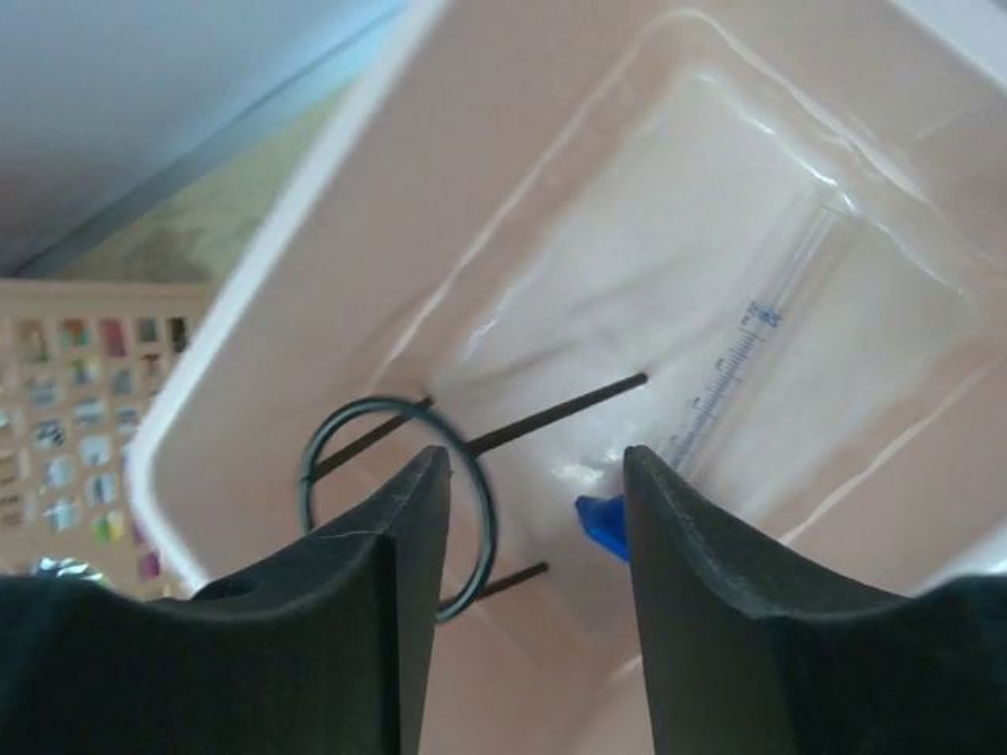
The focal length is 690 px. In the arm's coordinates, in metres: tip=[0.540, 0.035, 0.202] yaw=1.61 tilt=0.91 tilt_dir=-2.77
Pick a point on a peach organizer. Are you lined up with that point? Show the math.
Peach organizer: at (18, 368)
Where the gripper would land, going straight down: (692, 402)
Error right in the image ≈ -0.291 m
Error up in the image ≈ 0.015 m
Image right, in the arm's axes = (cos(yaw), sin(yaw)) = (cos(1.61), sin(1.61)) = (-0.039, 0.999)
Image up, in the arm's axes = (-sin(yaw), cos(yaw)) = (-0.999, -0.039)
Move = error right × image right + error up × image up = -0.291 × (-0.039, 0.999) + 0.015 × (-0.999, -0.039) = (-0.004, -0.291) m
New position = tip + move = (0.540, 0.035) + (-0.004, -0.291) = (0.536, -0.256) m
Length of the move = √((-0.004)² + (-0.291)²) = 0.291 m
Lined up (within 0.02 m)? 0.291 ≥ 0.02, so no
